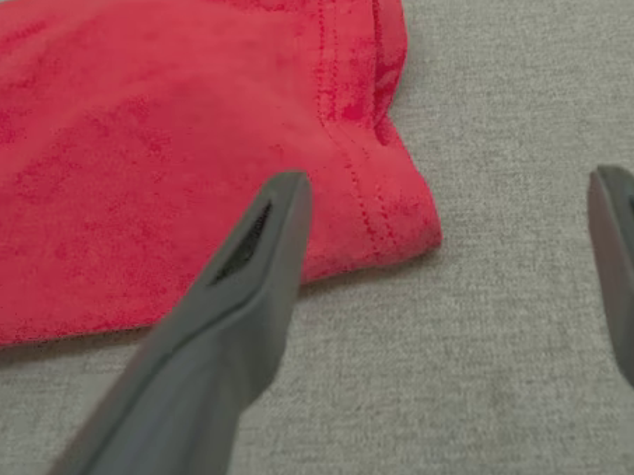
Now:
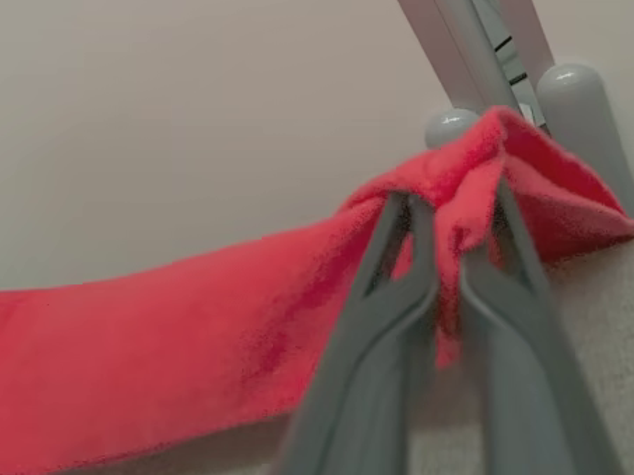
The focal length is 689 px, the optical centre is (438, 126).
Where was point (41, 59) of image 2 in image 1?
out of view
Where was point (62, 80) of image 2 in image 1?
out of view
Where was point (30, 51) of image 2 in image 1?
out of view
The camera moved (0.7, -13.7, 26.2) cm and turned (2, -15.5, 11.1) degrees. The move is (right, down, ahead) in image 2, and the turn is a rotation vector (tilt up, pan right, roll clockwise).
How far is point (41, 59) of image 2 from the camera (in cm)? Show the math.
Same point in image 1: out of view, so can't triangulate
Depth ≈ 42.6 cm
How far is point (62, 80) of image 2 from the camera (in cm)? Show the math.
Same point in image 1: out of view, so can't triangulate
Depth ≈ 43.3 cm
